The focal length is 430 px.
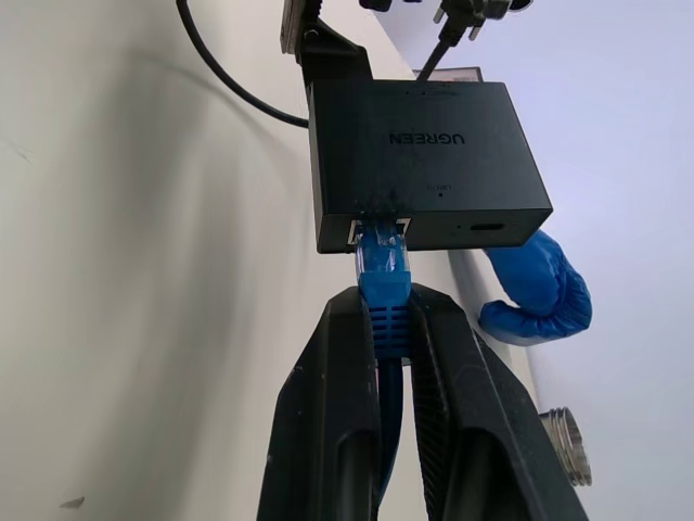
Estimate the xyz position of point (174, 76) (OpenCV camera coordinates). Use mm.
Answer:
(-82, -90, 211)

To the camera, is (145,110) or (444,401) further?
(145,110)

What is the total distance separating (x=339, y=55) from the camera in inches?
6.64

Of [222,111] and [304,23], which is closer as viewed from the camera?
[304,23]

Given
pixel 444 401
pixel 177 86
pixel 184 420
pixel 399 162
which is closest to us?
pixel 444 401

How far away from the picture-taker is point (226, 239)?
20.3 cm

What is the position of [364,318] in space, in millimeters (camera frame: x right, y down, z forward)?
(5, 11, 78)

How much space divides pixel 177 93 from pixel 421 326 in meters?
0.19

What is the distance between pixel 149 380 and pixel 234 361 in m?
0.04

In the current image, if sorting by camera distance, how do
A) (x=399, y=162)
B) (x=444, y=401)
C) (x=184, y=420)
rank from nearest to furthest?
(x=444, y=401)
(x=399, y=162)
(x=184, y=420)

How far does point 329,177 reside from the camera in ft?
0.33

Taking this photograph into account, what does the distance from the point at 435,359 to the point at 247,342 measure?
0.447 feet

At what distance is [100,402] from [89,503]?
2.7cm

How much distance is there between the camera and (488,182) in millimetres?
107

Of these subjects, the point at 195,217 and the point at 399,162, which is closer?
the point at 399,162

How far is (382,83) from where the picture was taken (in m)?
0.12

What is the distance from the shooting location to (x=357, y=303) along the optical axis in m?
0.09

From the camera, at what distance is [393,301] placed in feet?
0.29

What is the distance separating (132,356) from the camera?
14.1 centimetres

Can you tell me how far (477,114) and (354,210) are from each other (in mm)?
50

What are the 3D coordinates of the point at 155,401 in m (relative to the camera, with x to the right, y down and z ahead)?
(-0.061, 0.047, 0.142)

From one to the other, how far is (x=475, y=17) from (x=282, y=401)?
171mm

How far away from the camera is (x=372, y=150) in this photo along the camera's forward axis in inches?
4.26
